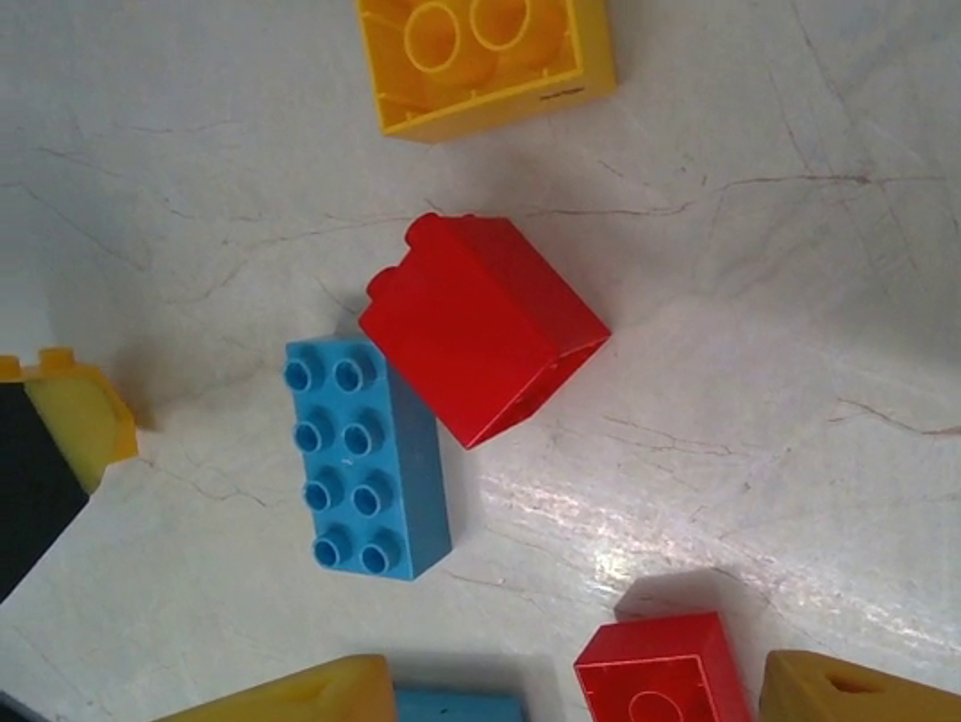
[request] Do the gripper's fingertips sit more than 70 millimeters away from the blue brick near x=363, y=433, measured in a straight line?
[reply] Yes
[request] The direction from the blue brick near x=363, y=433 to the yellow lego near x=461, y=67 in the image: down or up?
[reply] Up
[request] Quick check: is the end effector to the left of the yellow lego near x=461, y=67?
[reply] No
